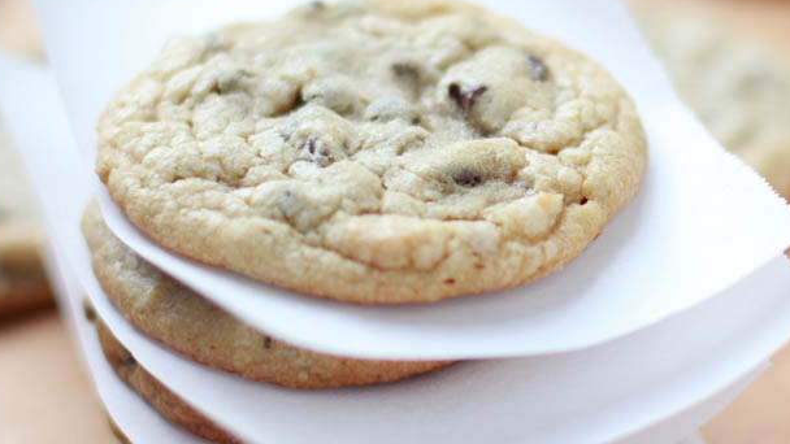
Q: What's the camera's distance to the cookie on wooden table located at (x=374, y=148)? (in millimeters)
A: 257
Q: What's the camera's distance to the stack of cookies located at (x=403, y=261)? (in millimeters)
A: 240
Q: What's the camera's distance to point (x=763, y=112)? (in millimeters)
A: 346
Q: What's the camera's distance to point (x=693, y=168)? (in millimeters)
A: 266
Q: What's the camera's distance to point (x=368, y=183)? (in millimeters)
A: 250
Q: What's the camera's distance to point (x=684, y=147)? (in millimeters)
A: 271
